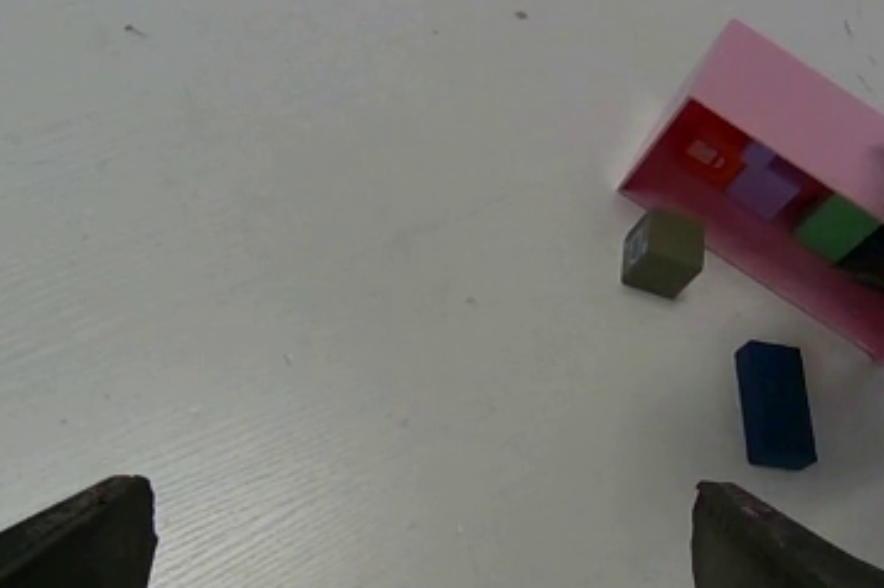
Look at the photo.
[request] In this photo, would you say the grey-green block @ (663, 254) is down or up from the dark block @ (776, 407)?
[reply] up
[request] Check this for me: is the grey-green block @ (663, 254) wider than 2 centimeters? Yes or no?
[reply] Yes.
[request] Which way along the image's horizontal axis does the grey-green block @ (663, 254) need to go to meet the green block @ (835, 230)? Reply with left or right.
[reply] right
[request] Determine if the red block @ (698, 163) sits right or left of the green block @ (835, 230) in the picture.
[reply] left
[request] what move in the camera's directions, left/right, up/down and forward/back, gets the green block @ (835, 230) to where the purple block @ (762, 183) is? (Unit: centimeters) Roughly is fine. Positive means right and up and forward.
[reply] -4, +2, +0
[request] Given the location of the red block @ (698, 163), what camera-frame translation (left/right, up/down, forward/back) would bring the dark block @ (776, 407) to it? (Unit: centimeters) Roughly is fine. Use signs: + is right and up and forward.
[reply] -3, +12, +4
